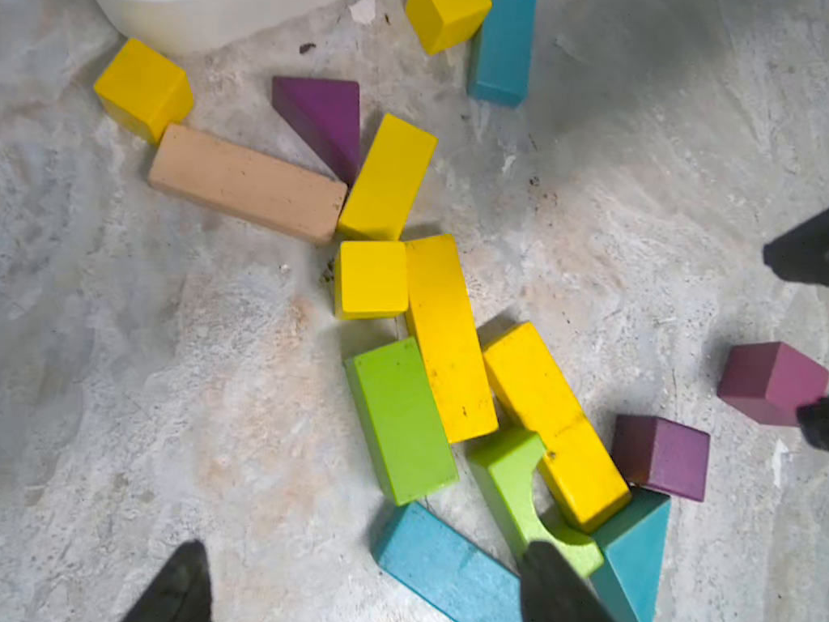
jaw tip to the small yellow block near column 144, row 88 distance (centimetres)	21
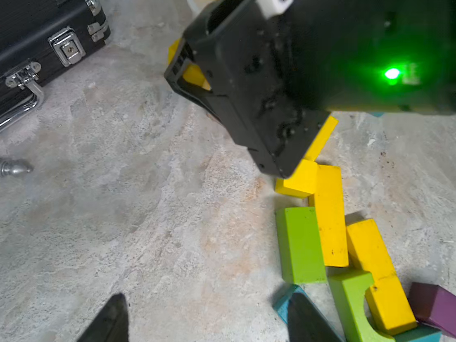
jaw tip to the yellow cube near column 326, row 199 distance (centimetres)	21
